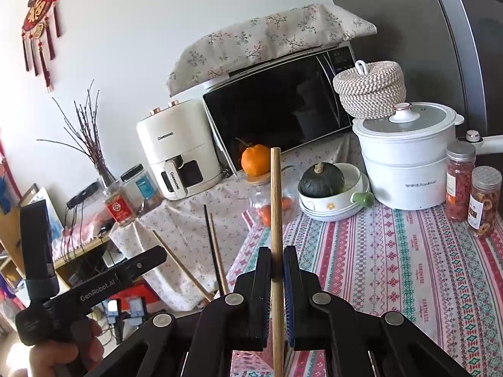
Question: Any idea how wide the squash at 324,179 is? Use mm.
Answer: 97 millimeters

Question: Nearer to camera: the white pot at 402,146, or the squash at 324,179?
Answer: the white pot

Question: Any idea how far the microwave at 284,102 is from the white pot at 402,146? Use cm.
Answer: 35.8 centimeters

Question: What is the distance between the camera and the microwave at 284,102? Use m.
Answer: 0.605 meters

